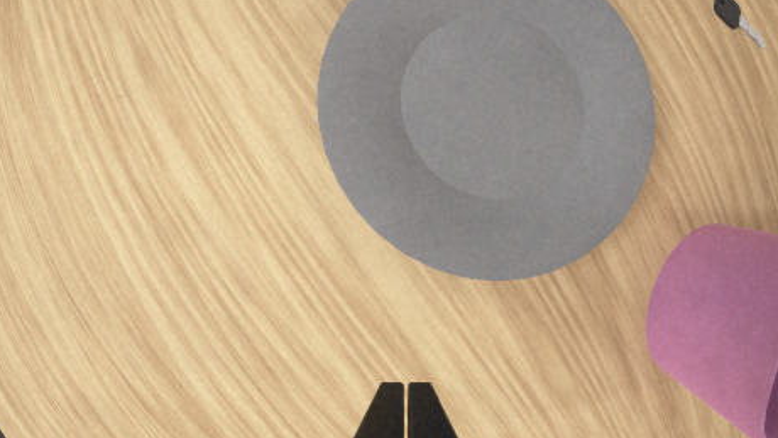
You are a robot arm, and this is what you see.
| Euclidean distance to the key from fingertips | 0.261 metres |
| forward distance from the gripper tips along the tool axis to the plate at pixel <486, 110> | 0.057 metres |
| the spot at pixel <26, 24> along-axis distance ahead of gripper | 0.058 metres |
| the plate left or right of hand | Right |
